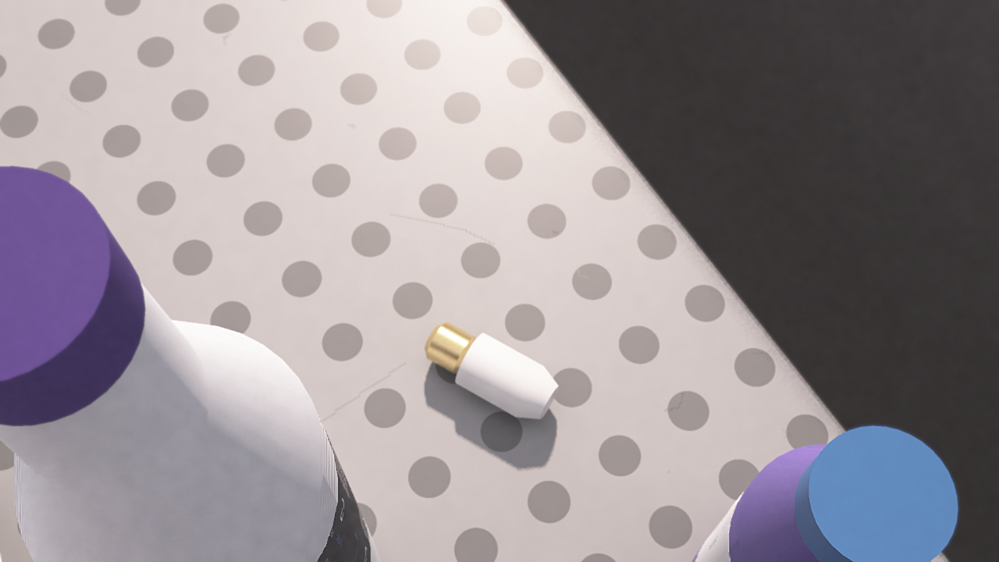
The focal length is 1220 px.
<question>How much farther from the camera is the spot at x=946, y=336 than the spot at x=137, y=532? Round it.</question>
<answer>31 centimetres</answer>
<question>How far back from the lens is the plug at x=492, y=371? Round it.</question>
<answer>37 centimetres</answer>
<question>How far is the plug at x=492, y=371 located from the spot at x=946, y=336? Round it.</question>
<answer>24 centimetres</answer>
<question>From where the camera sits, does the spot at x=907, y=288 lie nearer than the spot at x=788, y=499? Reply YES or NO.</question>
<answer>NO</answer>
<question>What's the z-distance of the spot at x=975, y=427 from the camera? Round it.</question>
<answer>53 centimetres</answer>
